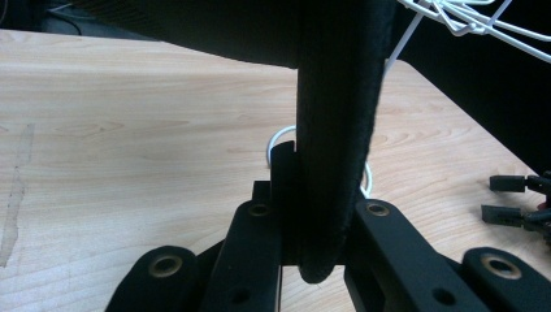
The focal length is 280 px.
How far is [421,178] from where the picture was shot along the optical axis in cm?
39.5

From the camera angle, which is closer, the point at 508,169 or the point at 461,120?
the point at 508,169

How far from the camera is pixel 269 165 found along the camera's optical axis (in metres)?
0.329

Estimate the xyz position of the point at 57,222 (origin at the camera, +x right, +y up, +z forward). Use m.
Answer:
(-0.176, -0.054, 0.225)

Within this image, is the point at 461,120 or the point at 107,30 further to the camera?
the point at 107,30

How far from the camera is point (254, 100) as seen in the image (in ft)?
1.350

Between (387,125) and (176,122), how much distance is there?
1.088ft

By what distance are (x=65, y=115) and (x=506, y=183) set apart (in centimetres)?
57.6

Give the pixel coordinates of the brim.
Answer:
[334, 130]

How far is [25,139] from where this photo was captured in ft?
0.874

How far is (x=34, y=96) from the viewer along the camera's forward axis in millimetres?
304

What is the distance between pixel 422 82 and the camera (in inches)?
25.12

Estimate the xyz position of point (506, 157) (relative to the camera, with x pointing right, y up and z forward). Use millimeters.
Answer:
(415, -3, 504)

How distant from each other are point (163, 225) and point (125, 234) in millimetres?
30

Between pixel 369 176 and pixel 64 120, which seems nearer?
pixel 64 120

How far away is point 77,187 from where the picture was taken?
9.79 inches

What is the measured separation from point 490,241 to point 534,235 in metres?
0.084

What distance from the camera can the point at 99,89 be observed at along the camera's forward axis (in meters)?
0.340
